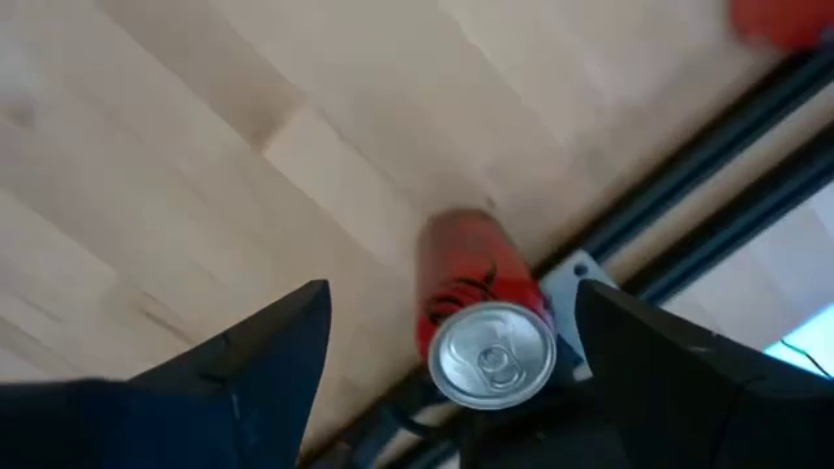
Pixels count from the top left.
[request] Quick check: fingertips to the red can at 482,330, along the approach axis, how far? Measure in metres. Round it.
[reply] ~0.05 metres
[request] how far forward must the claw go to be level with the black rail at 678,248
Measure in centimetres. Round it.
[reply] ~17 centimetres
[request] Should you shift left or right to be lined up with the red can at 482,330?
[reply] right
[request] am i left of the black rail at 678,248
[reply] yes
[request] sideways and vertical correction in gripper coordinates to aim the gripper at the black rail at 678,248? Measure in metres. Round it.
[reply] right 0.17 metres, down 0.05 metres
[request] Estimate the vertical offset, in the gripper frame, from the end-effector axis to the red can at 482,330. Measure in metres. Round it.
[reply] down 0.04 metres
